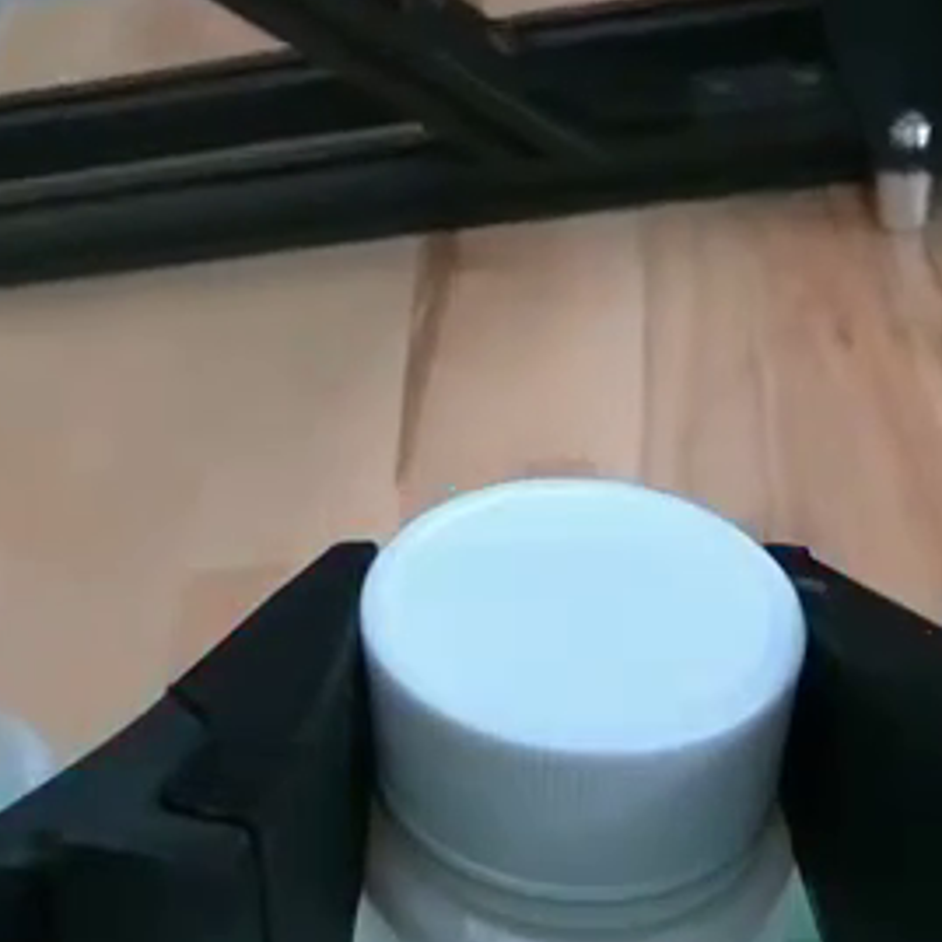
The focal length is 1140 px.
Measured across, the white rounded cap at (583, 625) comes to three centimetres.
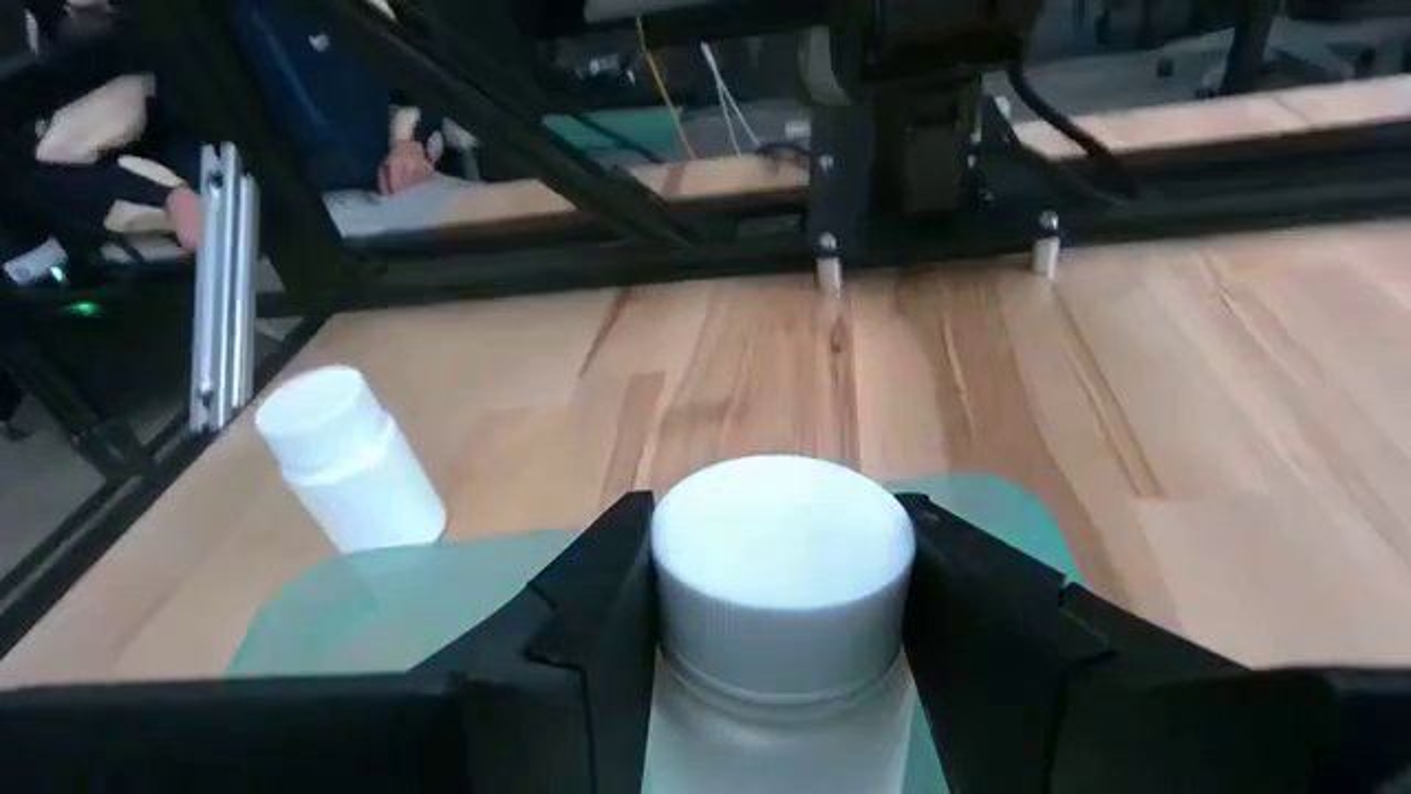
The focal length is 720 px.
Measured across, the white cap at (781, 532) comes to three centimetres.
